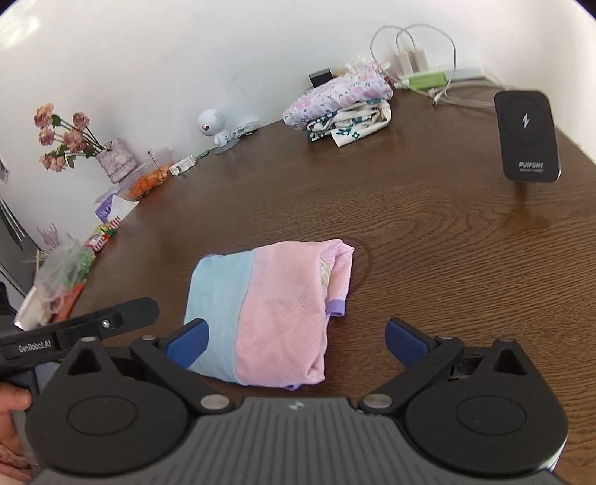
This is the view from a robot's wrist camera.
Distance from camera: which is greater, the spot at (70, 315) or the spot at (534, 205)?
The spot at (70, 315)

Please report the distance between the lens and the spot at (298, 186). Give it in millimeters.
394 millimetres

Give me the depth of the spot at (342, 79). Give it in millimeters.
427 millimetres

What depth does the camera see the spot at (211, 475) at? Give it in millimeters.
32 millimetres

From where this photo was taken, how far away is the spot at (168, 103)? Give it in millimeters.
767 millimetres

What's the distance from my viewpoint to the spot at (438, 273)? Give it in millimeters.
200 millimetres

